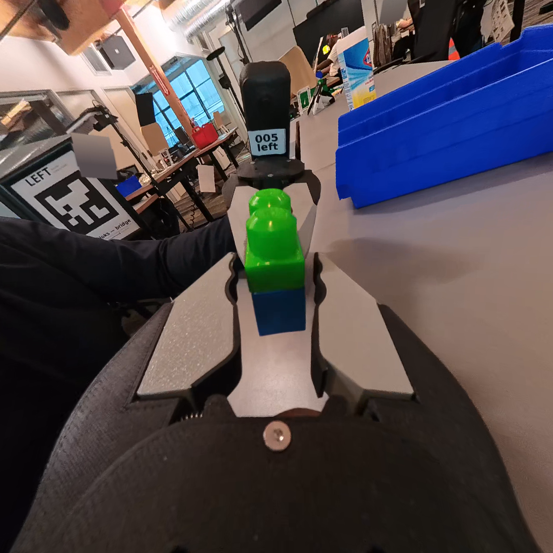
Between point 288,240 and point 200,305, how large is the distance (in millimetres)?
54

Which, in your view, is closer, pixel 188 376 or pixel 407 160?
pixel 188 376

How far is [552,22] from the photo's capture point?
3.048 meters

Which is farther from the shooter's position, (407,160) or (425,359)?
(407,160)

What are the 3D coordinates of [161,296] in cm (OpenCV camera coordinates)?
(-23.5, 4.1, 47.3)

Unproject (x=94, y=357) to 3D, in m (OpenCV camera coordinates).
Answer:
(-0.271, 0.121, 0.345)

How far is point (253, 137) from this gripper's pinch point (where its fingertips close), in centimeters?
16.2

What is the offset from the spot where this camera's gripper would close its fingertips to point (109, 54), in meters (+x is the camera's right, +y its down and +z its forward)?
(-3.167, -4.192, 4.251)

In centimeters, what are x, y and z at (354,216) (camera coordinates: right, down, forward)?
(12.3, -9.5, 36.7)

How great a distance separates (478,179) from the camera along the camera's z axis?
303mm

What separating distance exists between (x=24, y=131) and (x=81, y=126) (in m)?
3.012

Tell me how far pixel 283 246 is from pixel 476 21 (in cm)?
493.5

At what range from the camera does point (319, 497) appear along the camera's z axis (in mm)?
42

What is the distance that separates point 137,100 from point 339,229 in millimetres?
2432

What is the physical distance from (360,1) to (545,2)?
3.043m

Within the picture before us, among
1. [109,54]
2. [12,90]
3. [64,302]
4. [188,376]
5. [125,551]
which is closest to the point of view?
[125,551]

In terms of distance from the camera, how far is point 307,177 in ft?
0.783

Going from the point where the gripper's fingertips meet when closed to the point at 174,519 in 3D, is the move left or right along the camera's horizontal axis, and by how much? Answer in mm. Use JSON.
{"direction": "left", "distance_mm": 17}

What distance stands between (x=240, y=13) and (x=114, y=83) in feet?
16.608

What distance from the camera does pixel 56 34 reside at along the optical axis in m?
3.606

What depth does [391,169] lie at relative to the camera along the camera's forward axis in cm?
32.2

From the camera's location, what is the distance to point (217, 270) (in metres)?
0.113

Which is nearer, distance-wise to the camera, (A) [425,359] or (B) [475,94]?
(A) [425,359]

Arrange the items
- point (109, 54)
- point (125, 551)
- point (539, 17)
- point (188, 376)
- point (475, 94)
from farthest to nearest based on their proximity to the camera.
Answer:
point (109, 54), point (539, 17), point (475, 94), point (188, 376), point (125, 551)

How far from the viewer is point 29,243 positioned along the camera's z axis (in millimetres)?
347

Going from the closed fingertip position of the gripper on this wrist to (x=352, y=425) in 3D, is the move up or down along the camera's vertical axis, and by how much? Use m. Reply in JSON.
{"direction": "down", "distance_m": 0.048}

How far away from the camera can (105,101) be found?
4237 millimetres
